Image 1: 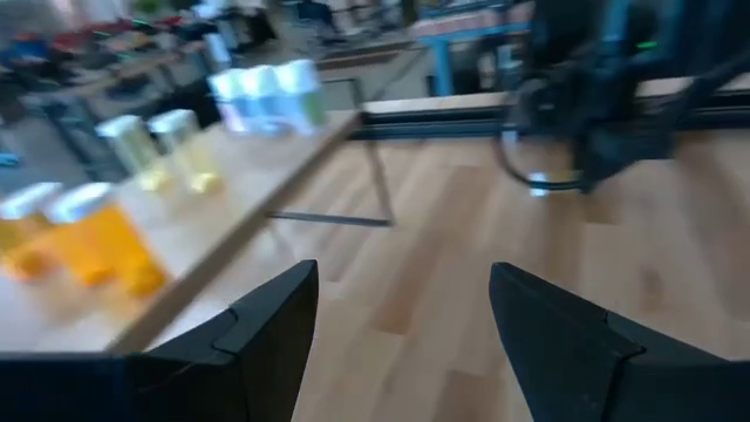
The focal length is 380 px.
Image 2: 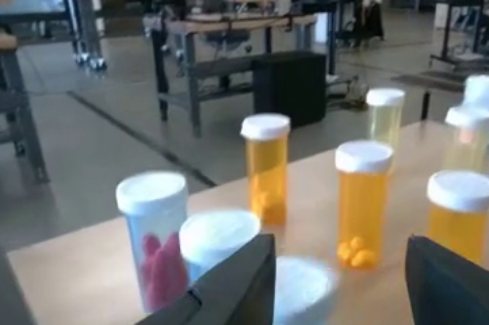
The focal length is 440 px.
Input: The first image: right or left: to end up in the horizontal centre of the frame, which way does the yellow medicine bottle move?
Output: right
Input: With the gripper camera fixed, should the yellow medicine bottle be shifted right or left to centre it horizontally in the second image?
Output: left
